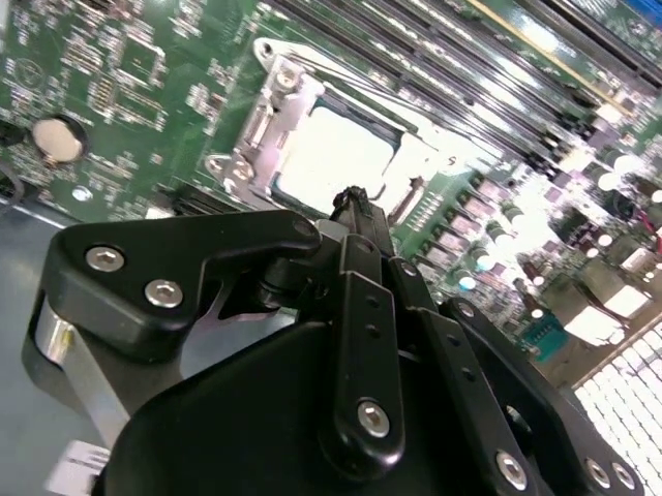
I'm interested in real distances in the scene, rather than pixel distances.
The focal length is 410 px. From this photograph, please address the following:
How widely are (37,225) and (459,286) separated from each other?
0.218 metres

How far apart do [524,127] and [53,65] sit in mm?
207

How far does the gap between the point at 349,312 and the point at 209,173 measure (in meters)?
0.135

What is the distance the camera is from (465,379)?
84mm

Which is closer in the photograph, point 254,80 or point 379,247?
point 379,247

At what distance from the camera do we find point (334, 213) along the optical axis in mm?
165

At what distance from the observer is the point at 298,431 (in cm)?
6.5

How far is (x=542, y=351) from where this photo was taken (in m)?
0.238

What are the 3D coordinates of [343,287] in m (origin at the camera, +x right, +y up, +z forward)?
(0.003, -0.010, 0.097)

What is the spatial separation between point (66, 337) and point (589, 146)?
192 mm

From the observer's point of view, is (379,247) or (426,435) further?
(379,247)

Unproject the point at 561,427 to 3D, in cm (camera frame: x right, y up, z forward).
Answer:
(5.0, -4.0, 8.8)

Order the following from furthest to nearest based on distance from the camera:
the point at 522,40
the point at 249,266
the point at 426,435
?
the point at 522,40
the point at 249,266
the point at 426,435

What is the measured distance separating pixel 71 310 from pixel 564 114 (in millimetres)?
193

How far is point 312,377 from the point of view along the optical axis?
0.077m

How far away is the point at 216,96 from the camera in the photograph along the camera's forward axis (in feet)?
0.585

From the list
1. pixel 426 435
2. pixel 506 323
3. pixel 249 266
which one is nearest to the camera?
pixel 426 435

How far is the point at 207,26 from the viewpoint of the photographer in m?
0.165

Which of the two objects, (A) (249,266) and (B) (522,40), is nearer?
(A) (249,266)

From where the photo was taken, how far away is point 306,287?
4.52 inches

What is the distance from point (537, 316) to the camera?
0.726ft

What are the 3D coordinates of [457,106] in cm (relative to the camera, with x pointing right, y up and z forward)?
(5.6, 6.0, 17.7)
